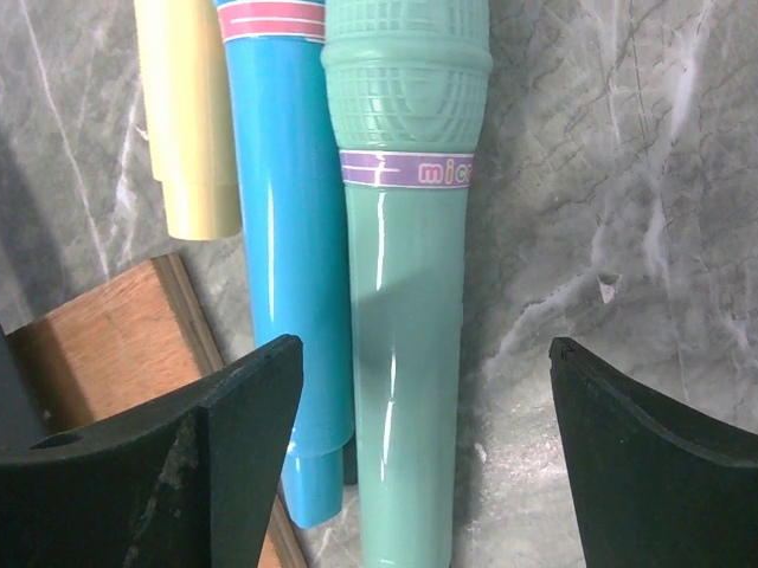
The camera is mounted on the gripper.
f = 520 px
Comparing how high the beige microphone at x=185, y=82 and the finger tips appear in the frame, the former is higher.
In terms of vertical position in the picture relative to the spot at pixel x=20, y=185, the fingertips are further down.
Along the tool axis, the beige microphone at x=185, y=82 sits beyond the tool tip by 7 cm.
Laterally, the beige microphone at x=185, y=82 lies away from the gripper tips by 8 cm to the left.
